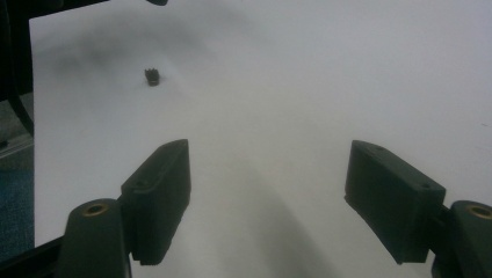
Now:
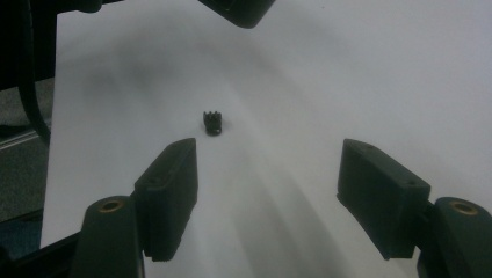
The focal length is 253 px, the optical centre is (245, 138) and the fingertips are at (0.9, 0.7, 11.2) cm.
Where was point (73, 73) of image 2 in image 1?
[46, 66]
